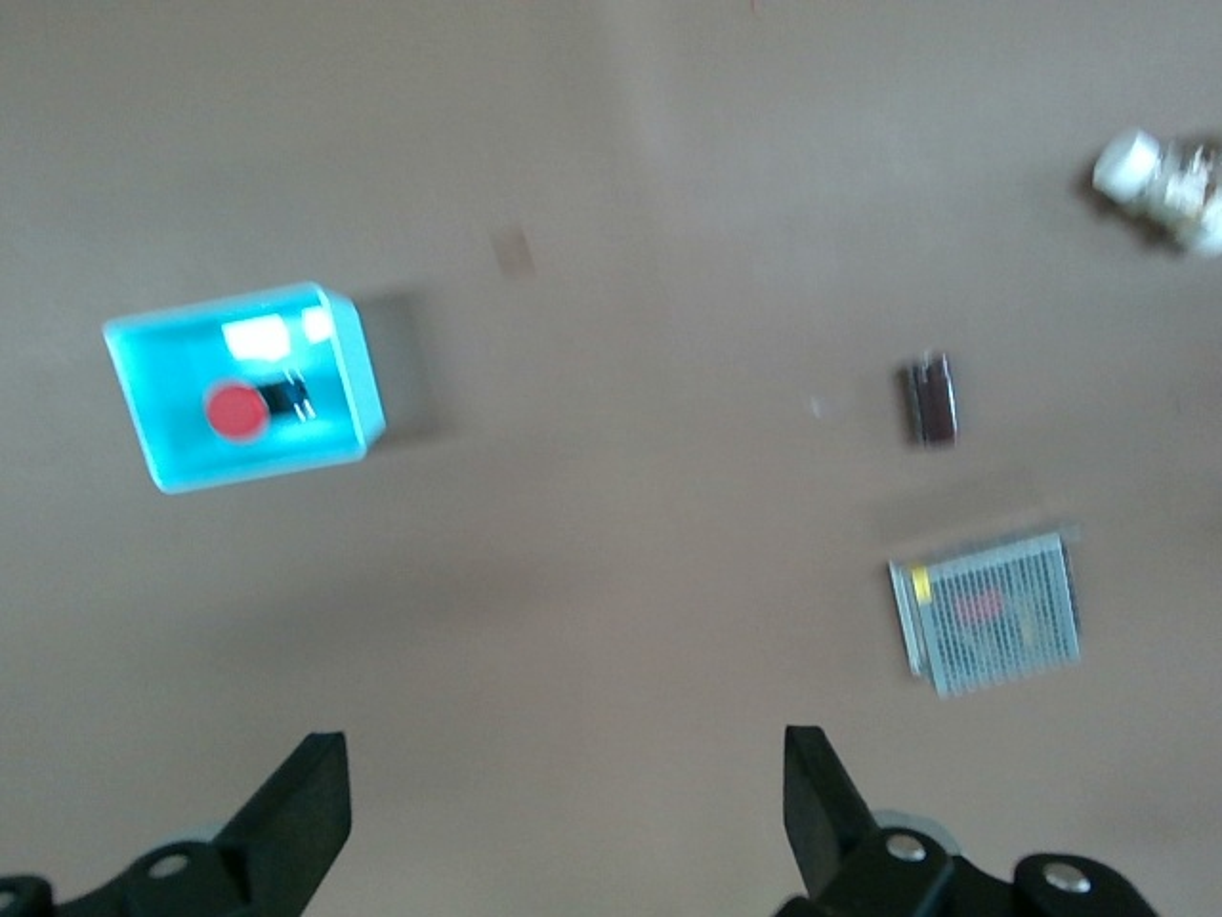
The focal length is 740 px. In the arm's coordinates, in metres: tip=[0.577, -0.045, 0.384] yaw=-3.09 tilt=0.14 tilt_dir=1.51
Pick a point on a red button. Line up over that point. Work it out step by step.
Red button: pixel (235, 409)
Going straight down, the gripper lands at: (611, 430)
Offset right in the picture ≈ -0.236 m
Offset up in the picture ≈ 0.032 m
Picture right, in the arm's axes = (cos(yaw), sin(yaw)) = (cos(-3.09), sin(-3.09)) = (-0.999, -0.052)
Picture up, in the arm's axes = (-sin(yaw), cos(yaw)) = (0.052, -0.999)
Move = offset right × picture right + offset up × picture up = -0.236 × (-0.999, -0.052) + 0.032 × (0.052, -0.999) = (0.237, -0.020) m
New position = tip + move = (0.577, -0.045) + (0.237, -0.020) = (0.814, -0.065) m
Length of the move = √(0.237² + (-0.020)²) = 0.238 m
Already lined up (within 0.02 m)? 0.238 ≥ 0.02, so no
